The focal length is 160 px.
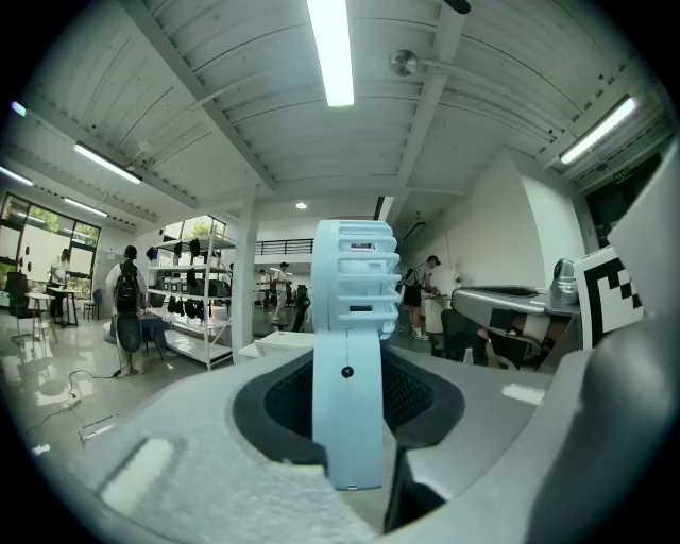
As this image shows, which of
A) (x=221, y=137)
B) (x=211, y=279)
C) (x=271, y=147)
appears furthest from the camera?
(x=211, y=279)

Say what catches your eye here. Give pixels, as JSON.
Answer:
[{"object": "fan", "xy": [354, 350]}]

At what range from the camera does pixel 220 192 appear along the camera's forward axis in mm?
2411

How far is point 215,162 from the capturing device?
1.673 meters

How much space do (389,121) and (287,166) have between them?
1.458 meters

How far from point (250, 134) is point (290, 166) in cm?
71.6

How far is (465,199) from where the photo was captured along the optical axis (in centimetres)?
226.3

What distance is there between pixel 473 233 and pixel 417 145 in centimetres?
172.9

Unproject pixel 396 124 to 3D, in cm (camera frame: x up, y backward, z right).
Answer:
(150.8, -132.9, 57.9)

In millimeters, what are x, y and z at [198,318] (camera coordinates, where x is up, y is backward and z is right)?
(-685, -1625, -1890)

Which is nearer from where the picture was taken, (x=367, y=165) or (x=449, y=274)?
(x=367, y=165)

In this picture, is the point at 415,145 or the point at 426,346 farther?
the point at 426,346

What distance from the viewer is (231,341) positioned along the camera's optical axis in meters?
2.339

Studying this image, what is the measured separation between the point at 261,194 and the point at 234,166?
62.2 centimetres

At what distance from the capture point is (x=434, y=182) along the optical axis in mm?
2144

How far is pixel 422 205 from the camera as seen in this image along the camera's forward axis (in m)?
2.980

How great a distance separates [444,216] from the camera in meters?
3.029

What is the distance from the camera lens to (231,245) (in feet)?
7.621
